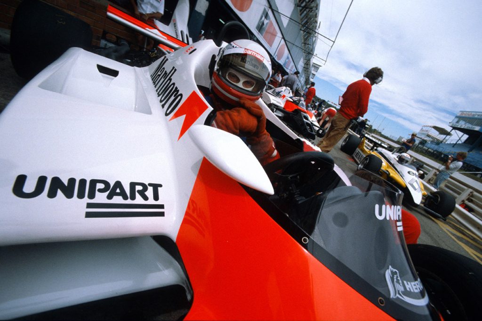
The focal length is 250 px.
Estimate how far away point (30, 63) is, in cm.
169.8
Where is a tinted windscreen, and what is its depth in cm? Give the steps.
Location: (365, 236)
Edges: (327, 190), (427, 312)
Apparent size = sqrt((427 - 327)^2 + (312 - 190)^2) = 158 px
Physical size ≈ 50.7 cm
Depth = focal length * physical size / apparent size = 250 * 50.7 / 158 = 80.2 cm
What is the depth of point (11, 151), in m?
0.798
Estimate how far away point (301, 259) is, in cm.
72.6
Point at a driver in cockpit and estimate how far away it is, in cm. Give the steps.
Location: (243, 95)
Edges: (233, 41), (262, 164)
Apparent size = sqrt((262 - 233)^2 + (164 - 41)^2) = 126 px
Physical size ≈ 65.7 cm
Depth = focal length * physical size / apparent size = 250 * 65.7 / 126 = 130.4 cm
